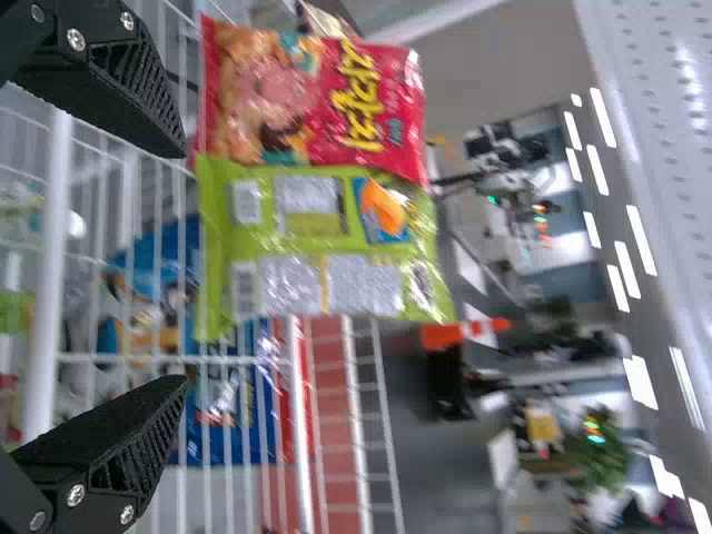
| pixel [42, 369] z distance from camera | 24.0 cm |
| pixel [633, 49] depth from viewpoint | 37.3 cm |
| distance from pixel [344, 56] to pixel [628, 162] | 28.5 cm |
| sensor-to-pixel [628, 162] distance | 35.9 cm |
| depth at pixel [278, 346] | 46.2 cm |
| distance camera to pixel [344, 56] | 44.7 cm |
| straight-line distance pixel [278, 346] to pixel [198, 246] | 13.4 cm |
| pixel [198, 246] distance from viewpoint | 45.7 cm |
